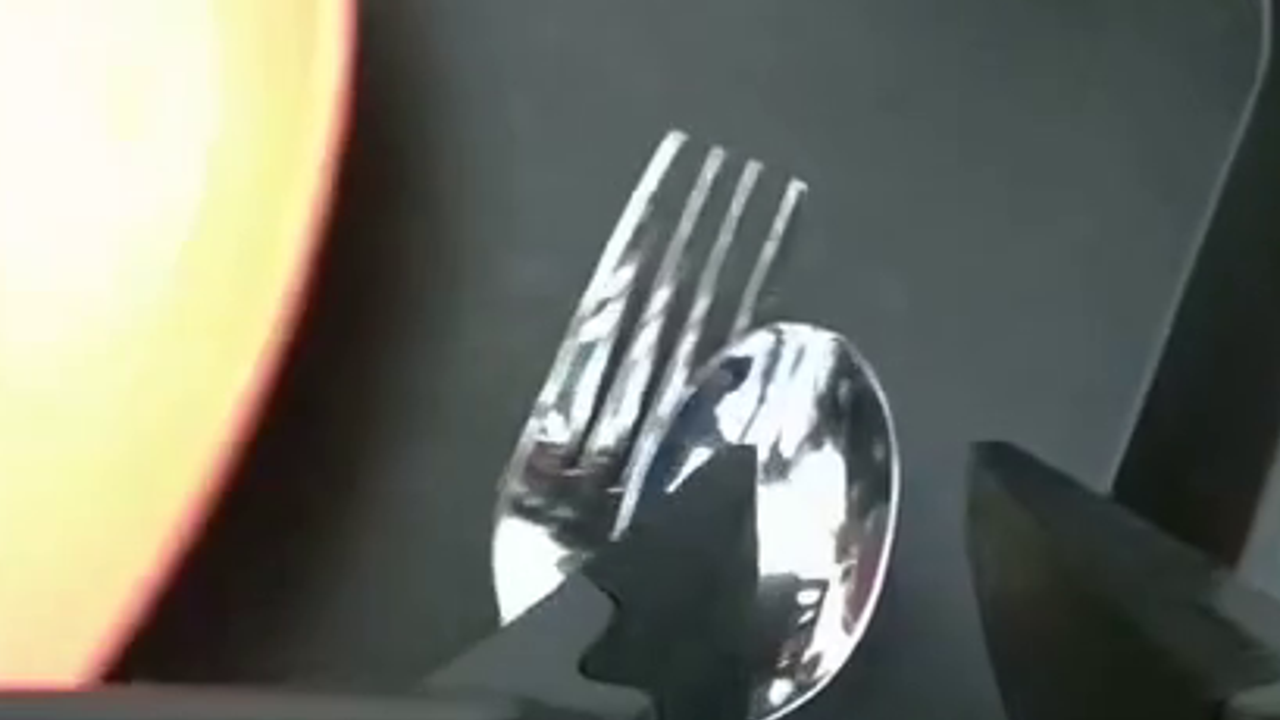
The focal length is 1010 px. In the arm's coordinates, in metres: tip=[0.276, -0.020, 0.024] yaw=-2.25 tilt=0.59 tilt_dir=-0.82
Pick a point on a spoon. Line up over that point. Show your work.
Spoon: pixel (815, 477)
Going straight down, the gripper lands at: (822, 491)
Offset right in the image ≈ 0.000 m
Offset up in the image ≈ 0.002 m
Image right, in the arm's axes = (cos(yaw), sin(yaw)) = (cos(-2.25), sin(-2.25)) = (-0.628, -0.778)
Image up, in the arm's axes = (-sin(yaw), cos(yaw)) = (0.778, -0.628)
Move = offset right · image right + offset up · image up = 0.000 · (-0.628, -0.778) + 0.002 · (0.778, -0.628) = (0.002, -0.001) m
Target = tip + move = (0.276, -0.020) + (0.002, -0.001) = (0.278, -0.021) m
Distance to move = √(0.002² + (-0.001)²) = 0.002 m
Lined up already (within 0.02 m)? 0.002 < 0.02, so yes
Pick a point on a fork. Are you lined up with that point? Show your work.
Fork: pixel (680, 239)
Going straight down, the gripper lands at: (822, 491)
Offset right in the image ≈ -0.020 m
Offset up in the image ≈ 0.037 m
Image right, in the arm's axes = (cos(yaw), sin(yaw)) = (cos(-2.25), sin(-2.25)) = (-0.628, -0.778)
Image up, in the arm's axes = (-sin(yaw), cos(yaw)) = (0.778, -0.628)
Move = offset right · image right + offset up · image up = -0.020 · (-0.628, -0.778) + 0.037 · (0.778, -0.628) = (0.041, -0.008) m
Target = tip + move = (0.276, -0.020) + (0.041, -0.008) = (0.317, -0.028) m
Distance to move = √(0.041² + (-0.008)²) = 0.042 m
Lined up (within 0.02 m)? 0.042 ≥ 0.02, so no
